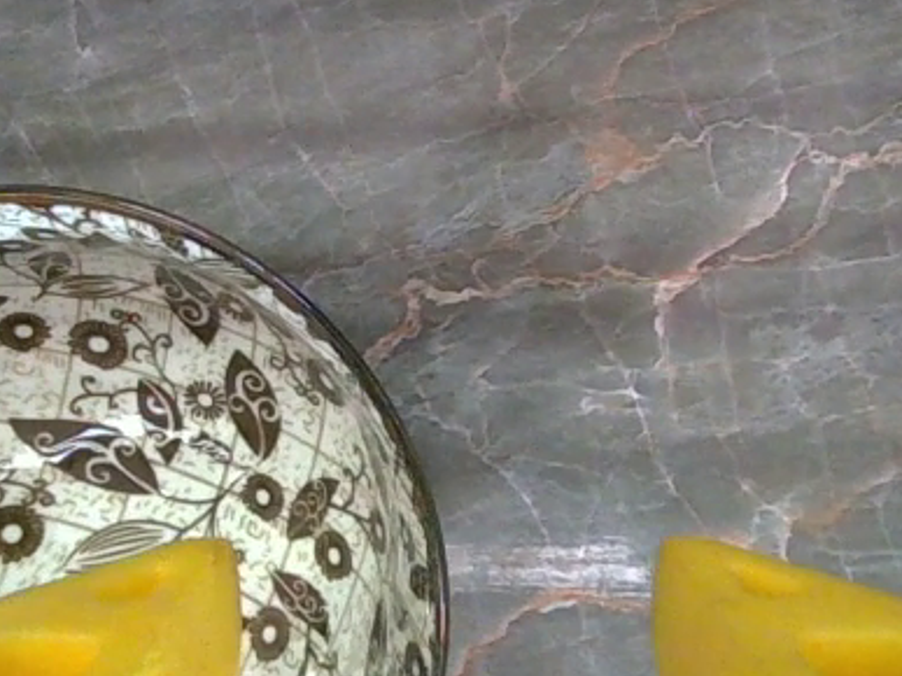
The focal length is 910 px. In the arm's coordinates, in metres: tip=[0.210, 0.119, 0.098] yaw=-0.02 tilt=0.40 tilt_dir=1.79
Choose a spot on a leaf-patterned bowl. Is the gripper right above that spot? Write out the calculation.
Leaf-patterned bowl: pixel (40, 434)
Going straight down, the gripper lands at: (491, 391)
Offset right in the image ≈ -0.085 m
Offset up in the image ≈ -0.007 m
Image right, in the arm's axes = (cos(yaw), sin(yaw)) = (cos(-0.02), sin(-0.02)) = (1.000, -0.020)
Image up, in the arm's axes = (-sin(yaw), cos(yaw)) = (0.020, 1.000)
Move = offset right × image right + offset up × image up = -0.085 × (1.000, -0.020) + (-0.007) × (0.020, 1.000) = (-0.085, -0.005) m
New position = tip + move = (0.210, 0.119) + (-0.085, -0.005) = (0.125, 0.114) m
Length of the move = √((-0.085)² + (-0.005)²) = 0.085 m
Lined up (within 0.02 m)? 0.085 ≥ 0.02, so no
